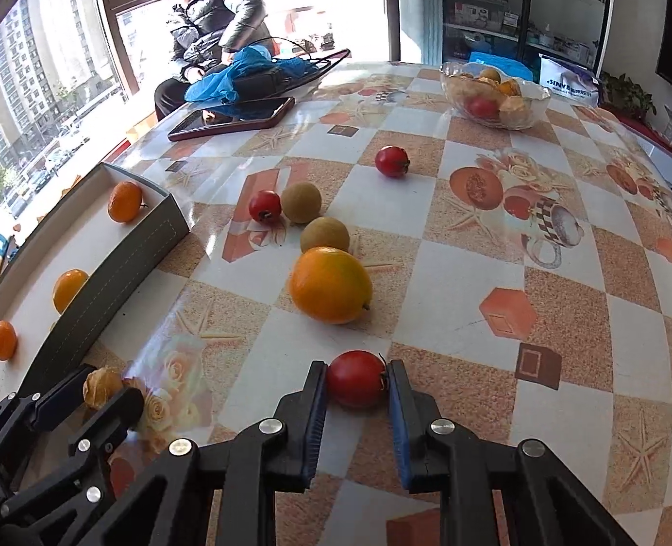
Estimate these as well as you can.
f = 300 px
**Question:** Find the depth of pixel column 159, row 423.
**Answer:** 11.8cm

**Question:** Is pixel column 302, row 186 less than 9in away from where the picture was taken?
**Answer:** yep

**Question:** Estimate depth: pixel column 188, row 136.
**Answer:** 31.0cm

